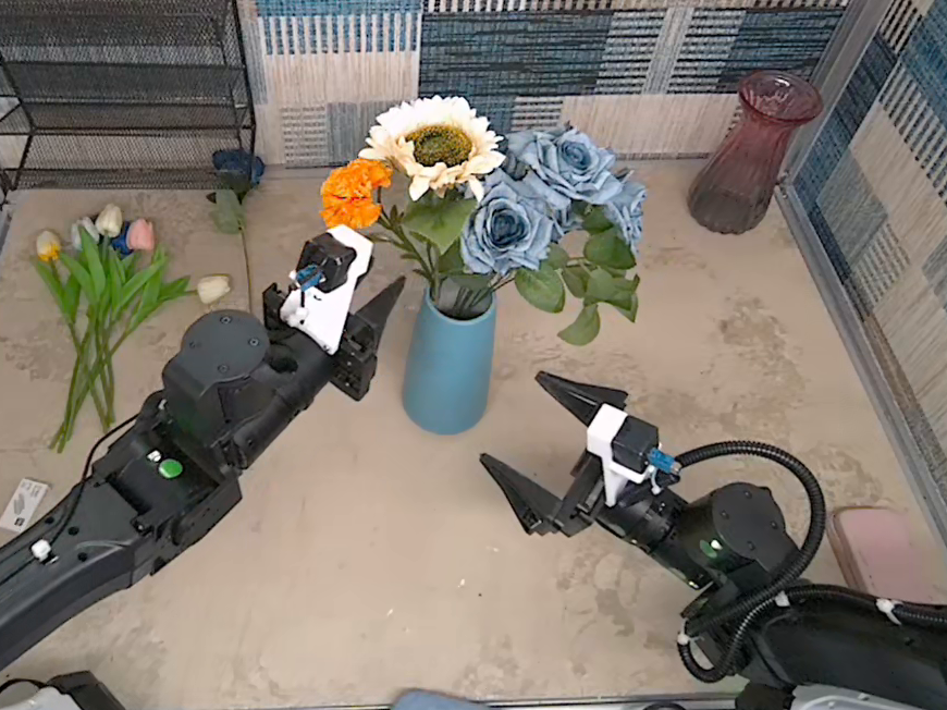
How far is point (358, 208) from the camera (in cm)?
74.0
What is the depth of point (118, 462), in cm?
55.5
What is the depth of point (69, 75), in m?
1.14
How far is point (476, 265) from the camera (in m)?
0.69
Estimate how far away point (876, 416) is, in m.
0.98
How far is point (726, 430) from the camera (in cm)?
97.5
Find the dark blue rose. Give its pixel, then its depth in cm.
(242, 163), 117.4 cm
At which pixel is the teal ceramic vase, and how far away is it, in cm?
(450, 365), 84.3 cm
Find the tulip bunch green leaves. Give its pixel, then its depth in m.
(115, 273), 1.073 m
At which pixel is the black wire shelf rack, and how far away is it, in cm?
(83, 65), 113.0 cm
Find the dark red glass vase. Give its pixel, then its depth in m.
(733, 182), 1.105 m
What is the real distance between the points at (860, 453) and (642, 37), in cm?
58.6
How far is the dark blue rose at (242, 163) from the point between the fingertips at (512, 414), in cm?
59.3
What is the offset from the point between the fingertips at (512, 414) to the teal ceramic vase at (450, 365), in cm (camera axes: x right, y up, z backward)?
-4.5, 3.1, -9.9
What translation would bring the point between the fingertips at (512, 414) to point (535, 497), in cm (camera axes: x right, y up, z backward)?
0.8, -5.7, 6.1
